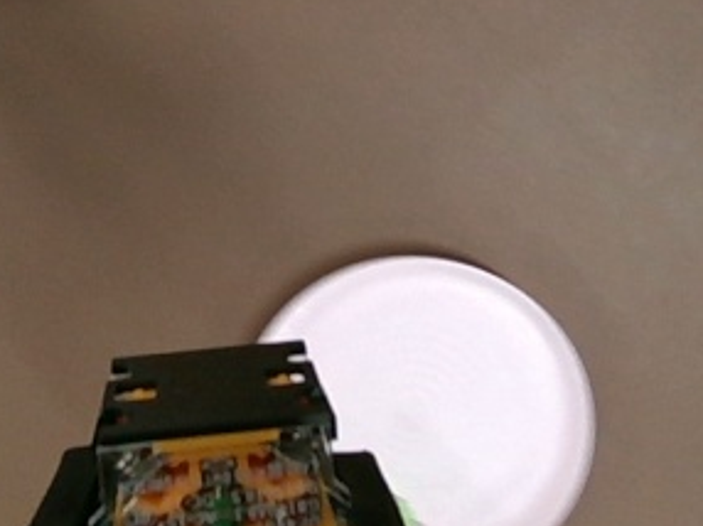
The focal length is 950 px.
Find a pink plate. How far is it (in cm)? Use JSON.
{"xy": [465, 382], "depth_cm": 51.3}
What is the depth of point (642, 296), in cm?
50.6
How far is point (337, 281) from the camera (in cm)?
50.2
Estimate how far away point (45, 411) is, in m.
0.535
